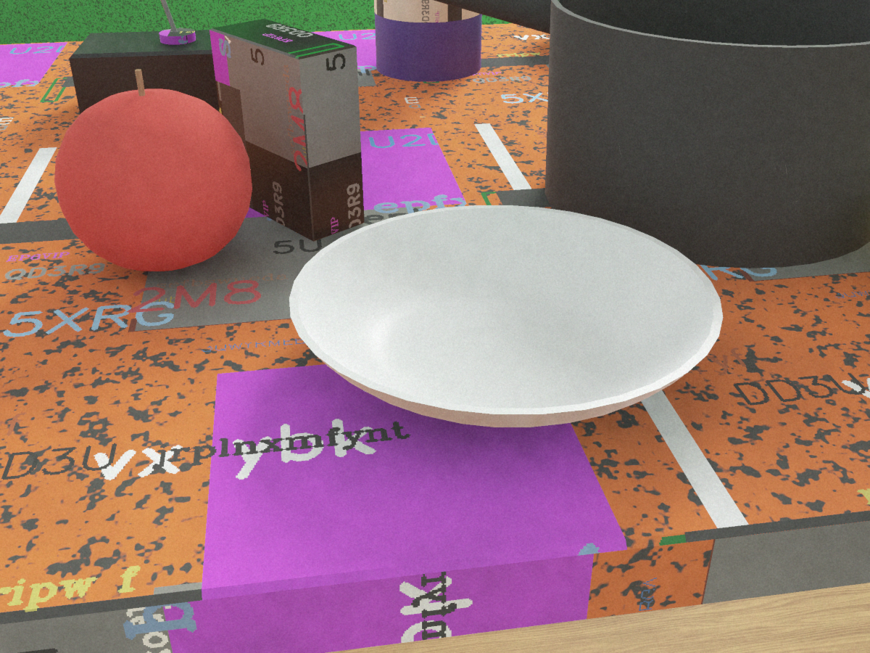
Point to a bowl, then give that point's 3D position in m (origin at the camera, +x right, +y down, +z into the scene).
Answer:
[505, 314], at (0.027, -0.005, 0.365)

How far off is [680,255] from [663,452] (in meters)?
0.091

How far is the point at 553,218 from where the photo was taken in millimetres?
390

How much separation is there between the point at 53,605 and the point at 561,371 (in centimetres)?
17.7

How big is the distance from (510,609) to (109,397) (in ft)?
0.512

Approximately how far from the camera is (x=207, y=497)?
280mm

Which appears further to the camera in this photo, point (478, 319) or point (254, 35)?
point (254, 35)

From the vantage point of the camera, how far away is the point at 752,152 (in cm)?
38.0

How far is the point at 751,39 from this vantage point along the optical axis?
1.676ft

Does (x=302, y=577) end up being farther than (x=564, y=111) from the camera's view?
No

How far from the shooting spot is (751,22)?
507mm

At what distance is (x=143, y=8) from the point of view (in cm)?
341.3

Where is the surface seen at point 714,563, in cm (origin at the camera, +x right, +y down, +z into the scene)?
(8.1, 6.8, 27.2)

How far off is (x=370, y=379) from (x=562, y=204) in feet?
0.578

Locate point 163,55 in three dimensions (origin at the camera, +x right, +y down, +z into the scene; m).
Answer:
(-0.163, -0.163, 0.564)

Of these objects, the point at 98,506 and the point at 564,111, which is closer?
the point at 98,506

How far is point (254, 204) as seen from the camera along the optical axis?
46.0cm

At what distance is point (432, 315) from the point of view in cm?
36.5
